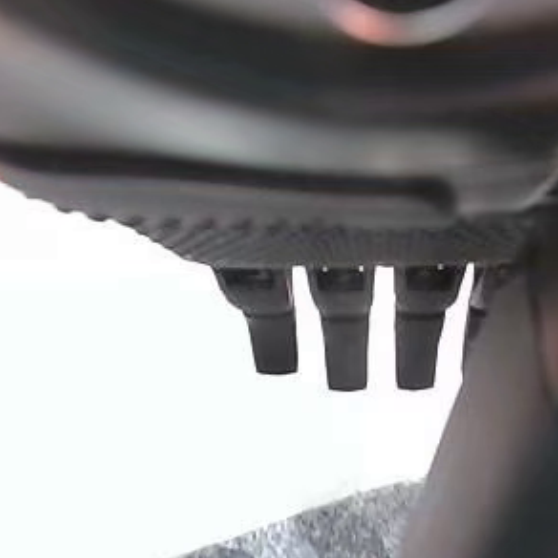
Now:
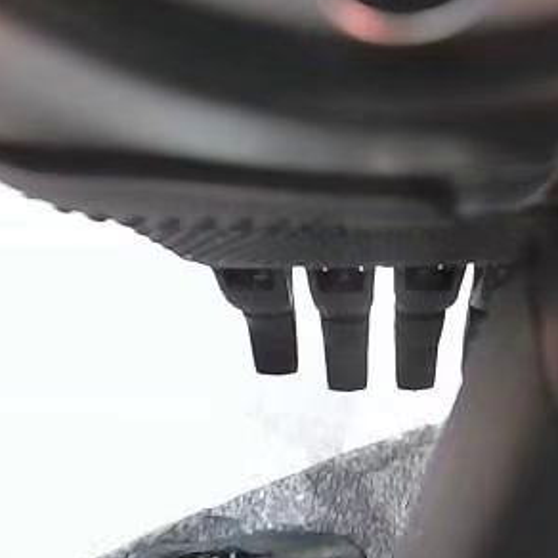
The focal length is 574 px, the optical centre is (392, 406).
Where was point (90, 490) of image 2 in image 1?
[108, 515]
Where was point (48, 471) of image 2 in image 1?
[68, 493]
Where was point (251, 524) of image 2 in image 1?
out of view
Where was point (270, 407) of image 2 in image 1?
[291, 443]
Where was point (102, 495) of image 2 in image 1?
[119, 521]
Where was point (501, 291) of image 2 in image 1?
on the gripper
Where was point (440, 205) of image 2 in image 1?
on the gripper
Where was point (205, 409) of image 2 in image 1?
[228, 441]
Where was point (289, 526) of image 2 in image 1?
out of view
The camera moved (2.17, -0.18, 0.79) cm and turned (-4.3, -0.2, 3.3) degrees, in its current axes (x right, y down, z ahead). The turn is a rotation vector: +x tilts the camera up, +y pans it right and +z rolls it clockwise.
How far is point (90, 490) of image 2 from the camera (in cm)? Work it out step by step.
Same point in image 1: (108, 515)
Lens distortion: small
With the camera's turn undone = (108, 515) rotated by (4.3, 0.2, -3.3) degrees = (119, 487)
Parallax in x = 119 − 90 = 29 px
Pixels from centre = 119 − 392 = -273 px
Depth = (focal length × move right − pixels from centre × move ahead) ÷ parallax = (574 × 2.17 − (-273) × 0.79) ÷ 29 = (1245.58 − (-215.67)) ÷ 29 = 1461.25 ÷ 29 = 50.4 cm
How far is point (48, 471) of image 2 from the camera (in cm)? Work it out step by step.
Same point in image 1: (68, 493)
Lens distortion: small
With the camera's turn undone = (68, 493) rotated by (4.3, 0.2, -3.3) degrees = (78, 467)
Parallax in x = 78 − 48 = 30 px
Pixels from centre = 78 − 392 = -314 px
Depth = (focal length × move right − pixels from centre × move ahead) ÷ parallax = (574 × 2.17 − (-314) × 0.79) ÷ 30 = (1245.58 − (-248.06)) ÷ 30 = 1493.64 ÷ 30 = 49.8 cm
